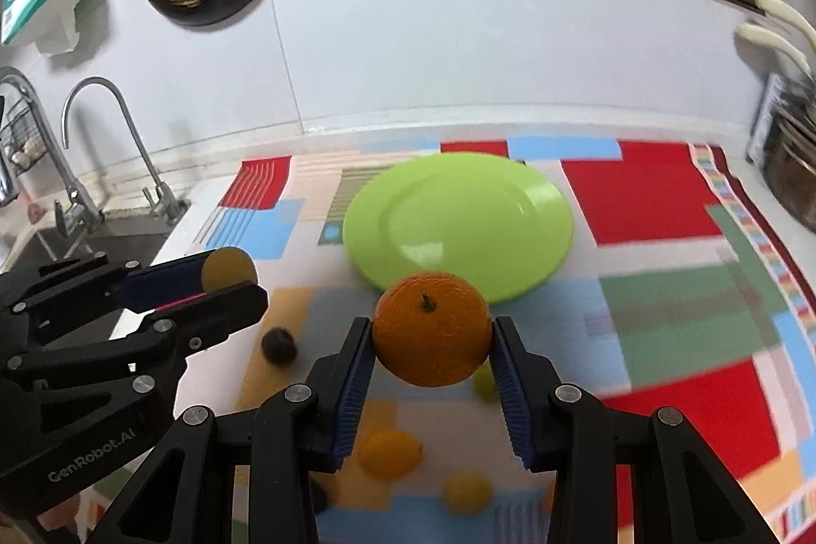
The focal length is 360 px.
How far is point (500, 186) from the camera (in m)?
0.378
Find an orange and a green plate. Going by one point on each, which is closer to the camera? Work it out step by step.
Orange: at (431, 321), depth ~ 10.1 cm
Green plate: at (485, 220), depth ~ 34.6 cm
Depths: 10.1 < 34.6
Closer: orange
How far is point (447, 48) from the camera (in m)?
0.380
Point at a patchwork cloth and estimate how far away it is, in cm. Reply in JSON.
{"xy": [675, 298], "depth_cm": 25.8}
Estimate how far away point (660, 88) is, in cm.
38.7
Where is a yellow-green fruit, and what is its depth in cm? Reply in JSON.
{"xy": [466, 494], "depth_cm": 15.6}
